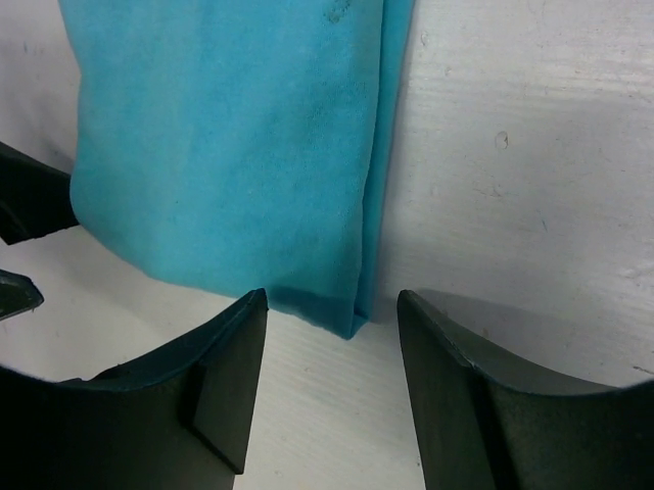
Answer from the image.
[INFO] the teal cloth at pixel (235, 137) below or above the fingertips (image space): above
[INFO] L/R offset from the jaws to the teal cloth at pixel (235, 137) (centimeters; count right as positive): -3.7
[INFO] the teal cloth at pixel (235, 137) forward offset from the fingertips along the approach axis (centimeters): 4.9
